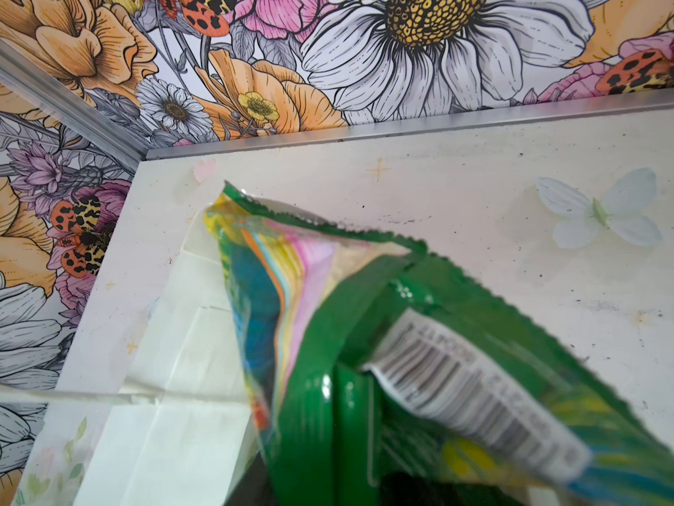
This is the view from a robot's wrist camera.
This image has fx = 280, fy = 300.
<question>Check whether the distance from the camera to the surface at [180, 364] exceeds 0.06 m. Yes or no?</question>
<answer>yes</answer>
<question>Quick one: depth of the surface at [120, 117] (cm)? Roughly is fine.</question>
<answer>~57 cm</answer>
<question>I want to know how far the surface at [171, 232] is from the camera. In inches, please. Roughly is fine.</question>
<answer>~20 in</answer>
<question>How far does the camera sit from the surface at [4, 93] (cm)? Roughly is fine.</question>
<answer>~48 cm</answer>
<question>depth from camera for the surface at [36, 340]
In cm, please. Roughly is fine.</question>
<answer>~51 cm</answer>
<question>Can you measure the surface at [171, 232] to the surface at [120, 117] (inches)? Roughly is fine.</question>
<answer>~10 in</answer>
